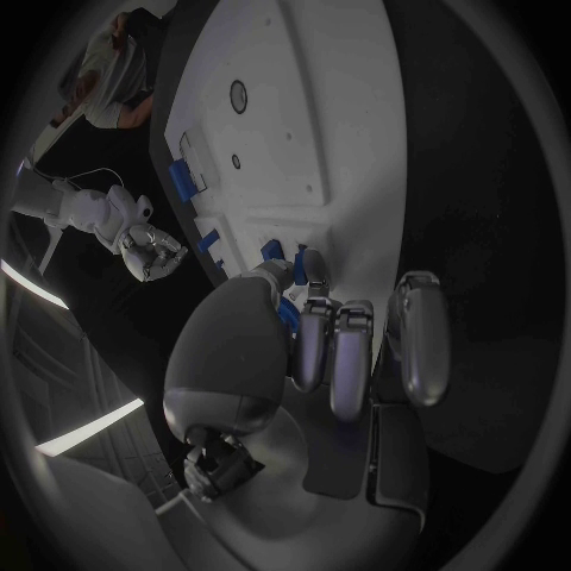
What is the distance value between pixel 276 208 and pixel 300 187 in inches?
1.80

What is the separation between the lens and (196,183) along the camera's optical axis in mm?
194

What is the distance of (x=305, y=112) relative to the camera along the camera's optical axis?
0.235ft

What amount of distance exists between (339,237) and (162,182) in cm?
65.5

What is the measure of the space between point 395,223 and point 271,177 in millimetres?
94

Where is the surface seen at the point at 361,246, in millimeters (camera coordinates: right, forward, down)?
(53, 109, -23)

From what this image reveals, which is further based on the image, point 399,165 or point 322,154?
point 322,154

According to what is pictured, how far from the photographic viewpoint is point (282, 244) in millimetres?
158

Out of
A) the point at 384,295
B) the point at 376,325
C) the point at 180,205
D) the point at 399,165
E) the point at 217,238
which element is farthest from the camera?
the point at 180,205

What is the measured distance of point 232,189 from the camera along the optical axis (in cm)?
17.9

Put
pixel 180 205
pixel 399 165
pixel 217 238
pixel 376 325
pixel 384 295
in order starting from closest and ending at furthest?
pixel 399 165 < pixel 384 295 < pixel 376 325 < pixel 217 238 < pixel 180 205

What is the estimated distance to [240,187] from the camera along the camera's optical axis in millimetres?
151

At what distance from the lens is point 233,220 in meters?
0.22

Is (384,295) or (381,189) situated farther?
(384,295)

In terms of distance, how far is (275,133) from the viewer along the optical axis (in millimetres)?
92

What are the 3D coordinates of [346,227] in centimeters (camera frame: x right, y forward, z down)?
(4.3, 10.9, -3.4)

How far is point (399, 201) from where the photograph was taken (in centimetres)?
7.4

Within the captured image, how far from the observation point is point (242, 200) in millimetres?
163

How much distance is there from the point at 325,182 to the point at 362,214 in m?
0.03

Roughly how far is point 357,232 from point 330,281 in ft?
0.15

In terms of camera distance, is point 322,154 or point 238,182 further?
point 238,182

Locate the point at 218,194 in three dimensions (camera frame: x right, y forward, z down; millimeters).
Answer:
(-101, 207, -107)

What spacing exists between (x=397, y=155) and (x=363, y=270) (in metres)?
0.07
